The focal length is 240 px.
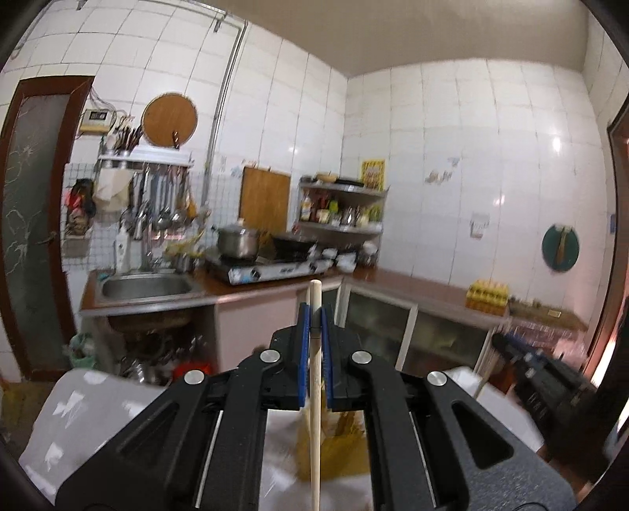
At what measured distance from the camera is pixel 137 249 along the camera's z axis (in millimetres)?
1138

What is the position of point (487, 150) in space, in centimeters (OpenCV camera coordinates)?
(129.9, -74.7, 136.7)

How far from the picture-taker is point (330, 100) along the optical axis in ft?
6.772

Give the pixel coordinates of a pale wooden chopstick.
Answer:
(315, 413)

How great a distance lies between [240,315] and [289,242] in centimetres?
56.8

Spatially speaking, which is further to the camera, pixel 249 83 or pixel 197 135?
pixel 249 83

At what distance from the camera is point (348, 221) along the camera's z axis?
194.5 cm

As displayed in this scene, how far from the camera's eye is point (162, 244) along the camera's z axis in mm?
1218

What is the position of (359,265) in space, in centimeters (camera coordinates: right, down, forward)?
(38.2, 13.0, 205.6)

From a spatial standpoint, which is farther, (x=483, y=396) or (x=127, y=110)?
(x=127, y=110)

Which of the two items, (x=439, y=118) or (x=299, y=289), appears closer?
(x=299, y=289)

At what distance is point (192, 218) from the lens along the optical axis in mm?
1328

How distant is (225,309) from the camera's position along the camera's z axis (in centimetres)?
106.0

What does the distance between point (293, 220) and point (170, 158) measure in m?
1.111

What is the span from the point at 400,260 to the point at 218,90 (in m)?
1.906

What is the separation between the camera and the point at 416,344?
130.1 centimetres

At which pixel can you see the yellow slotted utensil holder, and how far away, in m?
(334, 452), 0.232 m

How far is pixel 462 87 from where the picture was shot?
1.402m

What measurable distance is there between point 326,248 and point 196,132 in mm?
1476
